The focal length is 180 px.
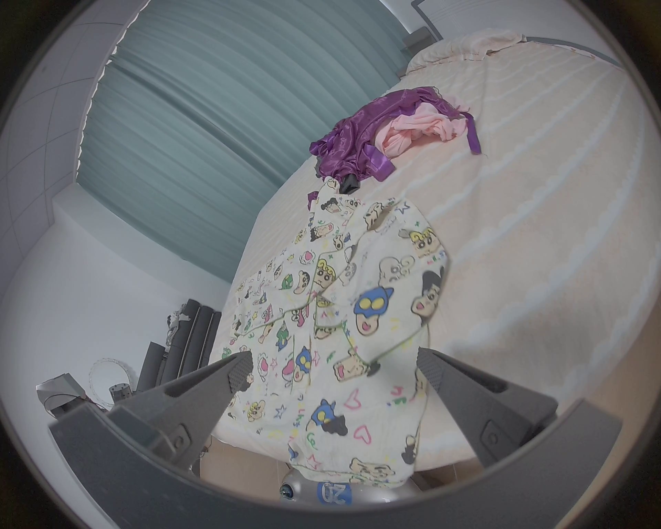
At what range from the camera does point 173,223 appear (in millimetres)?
1595

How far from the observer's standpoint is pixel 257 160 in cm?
135.9

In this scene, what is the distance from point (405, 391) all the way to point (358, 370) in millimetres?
52

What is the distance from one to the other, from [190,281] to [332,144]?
232.6 cm

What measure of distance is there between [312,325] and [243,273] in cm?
61.7

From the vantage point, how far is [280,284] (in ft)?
1.37

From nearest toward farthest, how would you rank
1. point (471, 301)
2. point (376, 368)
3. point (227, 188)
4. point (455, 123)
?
point (471, 301) → point (376, 368) → point (455, 123) → point (227, 188)

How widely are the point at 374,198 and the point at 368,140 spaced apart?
0.15 metres

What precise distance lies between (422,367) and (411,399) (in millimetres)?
66

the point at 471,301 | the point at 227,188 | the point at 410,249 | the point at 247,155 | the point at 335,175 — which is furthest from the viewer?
the point at 227,188

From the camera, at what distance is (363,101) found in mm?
1107

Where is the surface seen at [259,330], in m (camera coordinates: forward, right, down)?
(0.370, -0.159, 0.147)

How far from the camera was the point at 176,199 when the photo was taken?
1.43 meters

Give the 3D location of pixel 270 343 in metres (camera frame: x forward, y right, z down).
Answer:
(0.316, -0.114, 0.151)

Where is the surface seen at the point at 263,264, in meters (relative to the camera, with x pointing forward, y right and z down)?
(0.600, -0.230, -0.002)

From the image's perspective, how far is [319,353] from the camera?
0.22m

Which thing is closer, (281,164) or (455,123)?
(455,123)

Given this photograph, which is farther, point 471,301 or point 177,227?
point 177,227

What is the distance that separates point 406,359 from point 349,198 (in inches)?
11.41

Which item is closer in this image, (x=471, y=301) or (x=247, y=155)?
(x=471, y=301)

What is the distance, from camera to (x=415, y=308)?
0.15 m

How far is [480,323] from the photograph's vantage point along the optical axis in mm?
118

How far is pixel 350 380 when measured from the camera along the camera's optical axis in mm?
165
